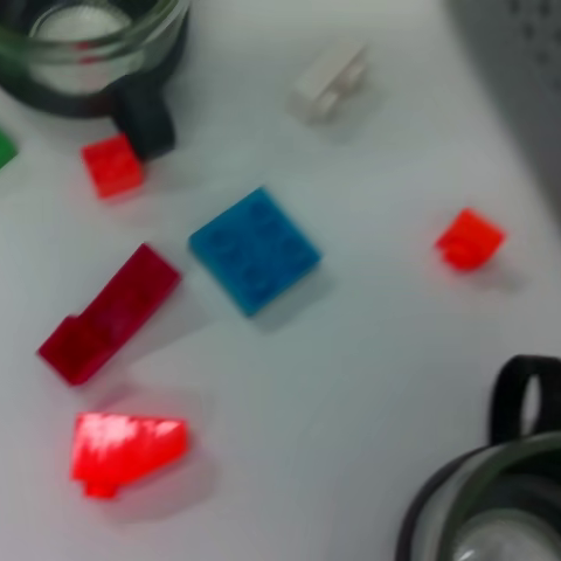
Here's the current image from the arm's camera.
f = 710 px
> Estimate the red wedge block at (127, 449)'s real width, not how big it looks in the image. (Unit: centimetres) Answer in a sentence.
For the red wedge block at (127, 449), the width is 1.9 centimetres.
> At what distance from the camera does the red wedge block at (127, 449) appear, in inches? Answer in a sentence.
From the viewpoint of this photo, the red wedge block at (127, 449) is 8.1 inches away.
